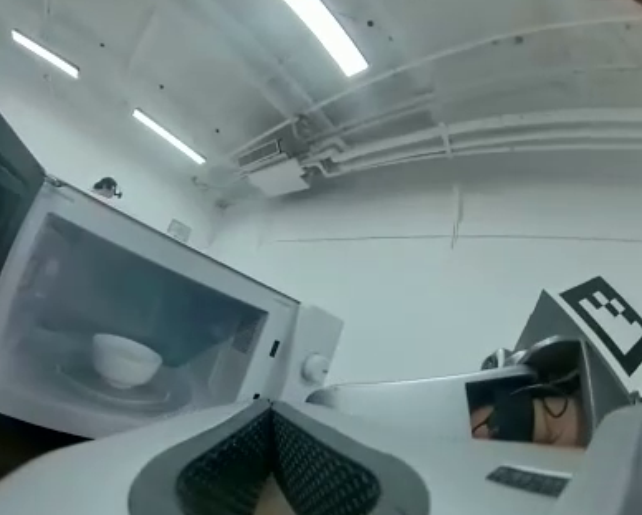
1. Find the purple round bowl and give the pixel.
Not in frame.
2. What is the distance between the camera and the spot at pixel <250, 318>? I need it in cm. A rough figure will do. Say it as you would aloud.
Thirty-four centimetres.
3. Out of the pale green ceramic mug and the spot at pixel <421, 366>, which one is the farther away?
Not found.
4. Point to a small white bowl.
<124, 356>
